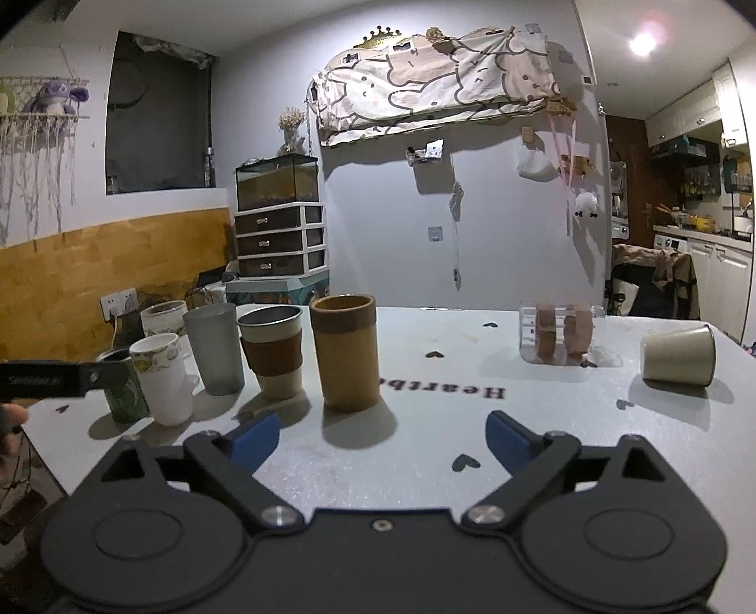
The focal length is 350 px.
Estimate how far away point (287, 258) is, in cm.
130.8
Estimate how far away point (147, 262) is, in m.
1.17
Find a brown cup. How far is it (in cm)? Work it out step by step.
Position in the image: (347, 352)
Endpoints: (341, 295), (353, 412)
Size in the image = √((353 - 341)² + (412 - 295)²) = 118 px
Actual size ≈ 13.6 cm
Distance = focal length · actual size / size in the image = 350 · 13.6 / 118 = 40.3 cm
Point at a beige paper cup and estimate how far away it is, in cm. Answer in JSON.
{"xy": [678, 355], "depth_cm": 32.8}
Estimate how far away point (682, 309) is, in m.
1.06
